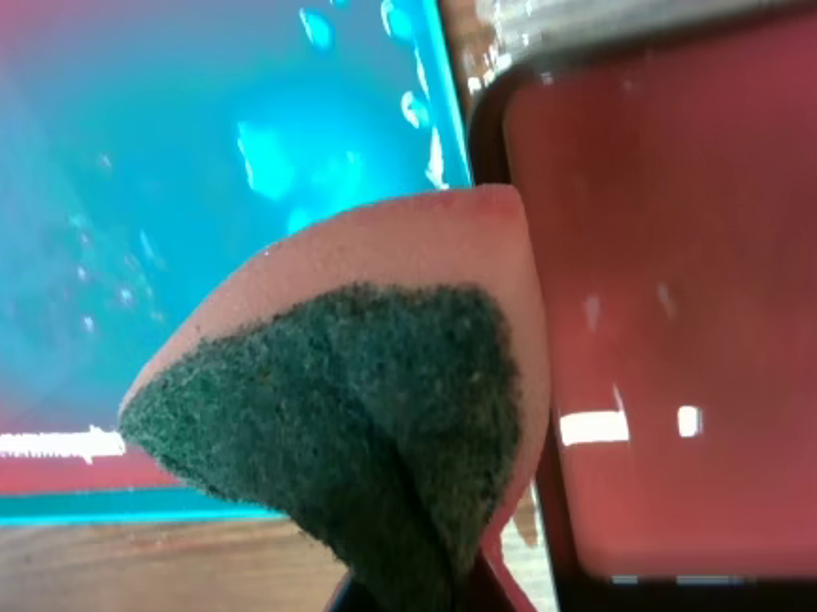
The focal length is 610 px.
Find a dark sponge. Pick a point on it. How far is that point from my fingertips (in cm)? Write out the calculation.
Where the fingertips would meet: pixel (419, 562), depth ≈ 9.5 cm
Dark sponge: pixel (333, 416), depth ≈ 7.2 cm
Ahead = object depth − fingertip depth = 7.2 − 9.5 = -2.3 cm
Right of the fingertips ≈ -1.0 cm
Down from the fingertips ≈ -2.6 cm
Total distance = √(ahead² + right² + down²) = √((-2.3)² + (-1.0)² + (-2.6)²) = 3.6 cm
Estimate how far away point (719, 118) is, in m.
0.219
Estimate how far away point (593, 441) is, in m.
0.288
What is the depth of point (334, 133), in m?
0.256
